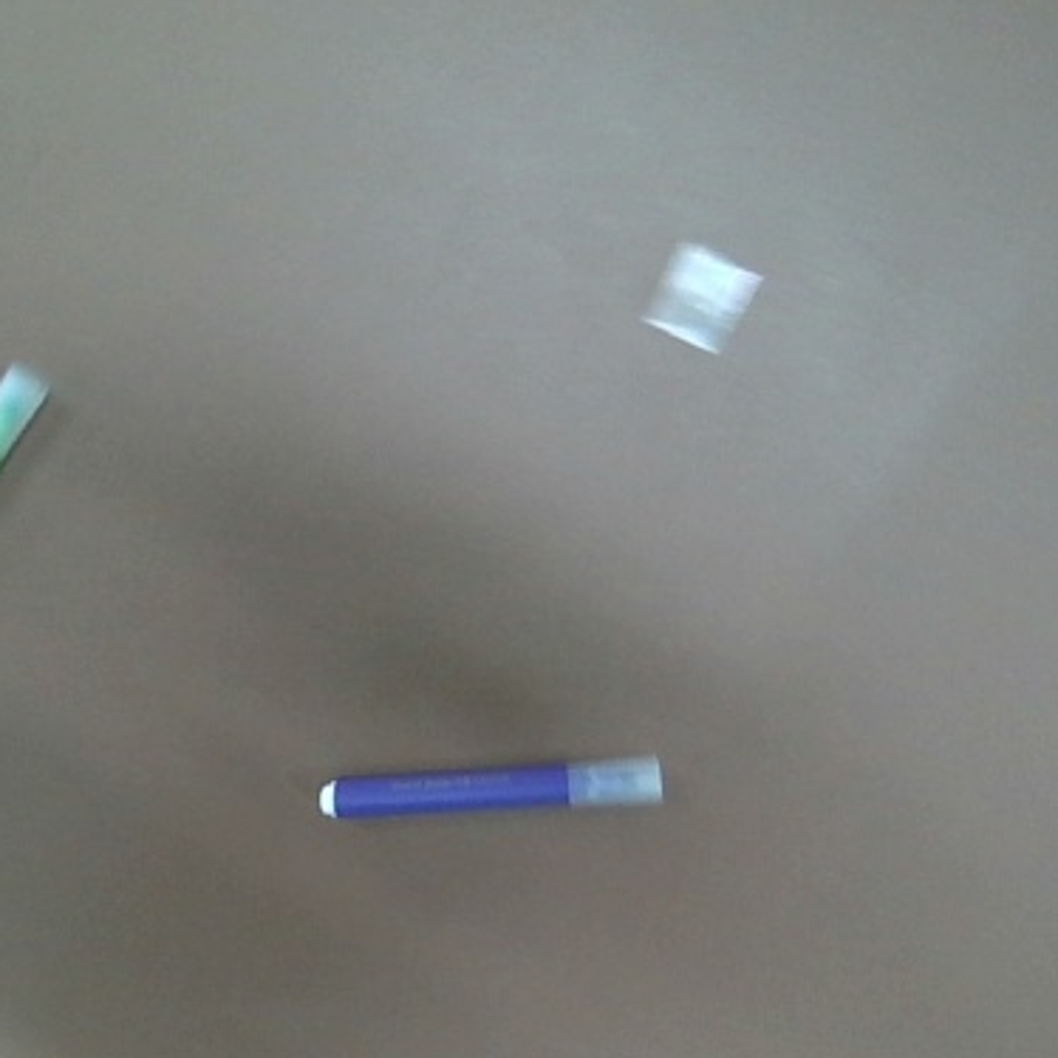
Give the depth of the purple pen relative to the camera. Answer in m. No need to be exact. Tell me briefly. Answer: Its depth is about 0.43 metres.
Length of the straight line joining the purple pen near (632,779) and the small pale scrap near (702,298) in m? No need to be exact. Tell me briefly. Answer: Somewhere around 0.18 metres.
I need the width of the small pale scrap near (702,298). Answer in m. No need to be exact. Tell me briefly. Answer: Around 0.03 metres, I'd say.
